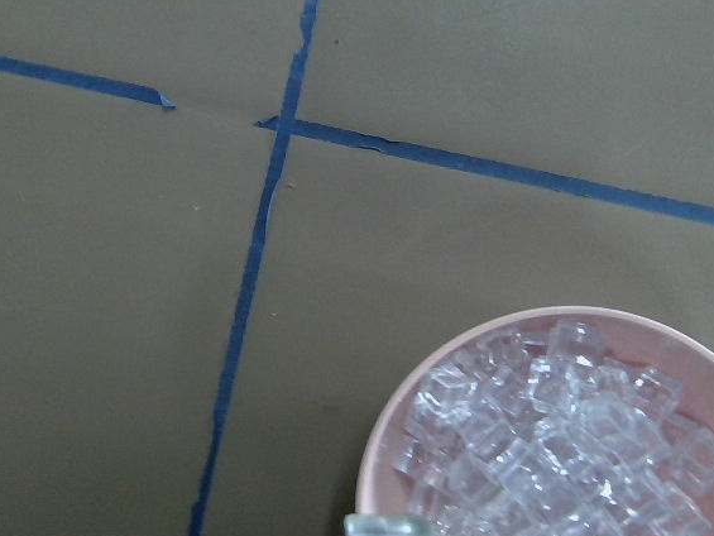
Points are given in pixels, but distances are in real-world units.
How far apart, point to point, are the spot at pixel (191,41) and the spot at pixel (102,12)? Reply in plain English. roughly 6.4 cm
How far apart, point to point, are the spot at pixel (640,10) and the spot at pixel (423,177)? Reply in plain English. roughly 16.4 cm
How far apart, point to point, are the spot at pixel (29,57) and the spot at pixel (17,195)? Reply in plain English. roughly 9.3 cm
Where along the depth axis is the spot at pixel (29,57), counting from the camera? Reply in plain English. That's 38.6 cm.
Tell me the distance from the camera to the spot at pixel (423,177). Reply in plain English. About 37.1 cm from the camera.
